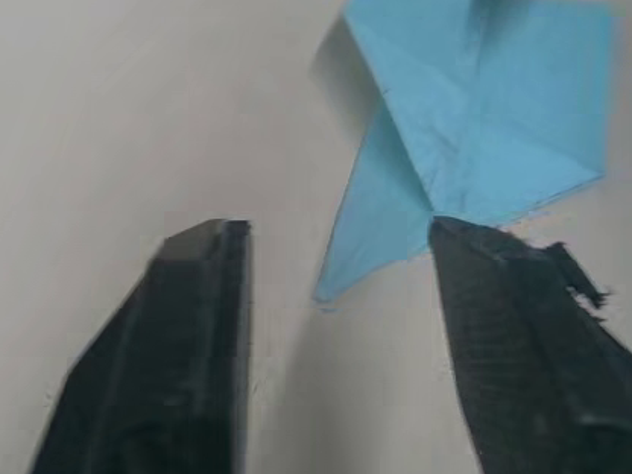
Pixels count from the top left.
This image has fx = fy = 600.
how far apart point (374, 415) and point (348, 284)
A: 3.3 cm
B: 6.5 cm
A
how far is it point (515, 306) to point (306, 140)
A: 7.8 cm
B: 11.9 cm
B
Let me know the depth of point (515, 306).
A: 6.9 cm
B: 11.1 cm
A
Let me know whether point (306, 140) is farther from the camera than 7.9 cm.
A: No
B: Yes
B
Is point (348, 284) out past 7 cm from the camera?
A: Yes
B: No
A
